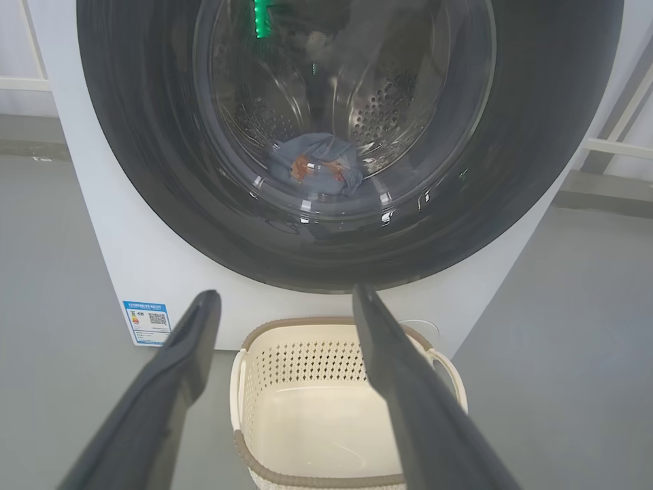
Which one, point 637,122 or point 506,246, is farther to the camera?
point 637,122

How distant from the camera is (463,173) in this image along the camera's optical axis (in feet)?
1.20

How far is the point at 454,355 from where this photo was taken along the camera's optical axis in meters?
0.63

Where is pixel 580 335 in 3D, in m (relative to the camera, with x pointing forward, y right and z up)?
(0.735, 0.529, -0.190)

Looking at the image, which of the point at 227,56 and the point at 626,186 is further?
the point at 626,186

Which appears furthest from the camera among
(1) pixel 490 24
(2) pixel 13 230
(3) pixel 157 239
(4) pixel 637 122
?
(4) pixel 637 122

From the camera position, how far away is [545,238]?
1054mm

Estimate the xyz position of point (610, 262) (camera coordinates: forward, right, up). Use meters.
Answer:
(1.002, 0.808, -0.049)

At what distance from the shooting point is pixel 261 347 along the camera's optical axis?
1.623 ft

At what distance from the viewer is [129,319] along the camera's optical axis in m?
0.50

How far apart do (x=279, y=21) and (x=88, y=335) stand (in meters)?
0.55

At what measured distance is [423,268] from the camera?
40.8 centimetres

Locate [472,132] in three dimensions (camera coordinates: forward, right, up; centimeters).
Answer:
(34.7, 14.7, 11.4)

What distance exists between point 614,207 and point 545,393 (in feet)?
3.44

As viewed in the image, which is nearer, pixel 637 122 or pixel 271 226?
pixel 271 226

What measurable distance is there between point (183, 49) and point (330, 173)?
0.21 m

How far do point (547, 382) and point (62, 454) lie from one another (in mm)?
757

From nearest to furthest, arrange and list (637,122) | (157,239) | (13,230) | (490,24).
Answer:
(490,24), (157,239), (13,230), (637,122)

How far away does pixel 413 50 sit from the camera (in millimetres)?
334

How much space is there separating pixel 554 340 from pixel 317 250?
23.06 inches

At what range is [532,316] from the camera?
75.8 centimetres

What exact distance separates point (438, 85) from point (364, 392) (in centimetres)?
44.8

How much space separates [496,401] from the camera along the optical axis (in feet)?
1.86
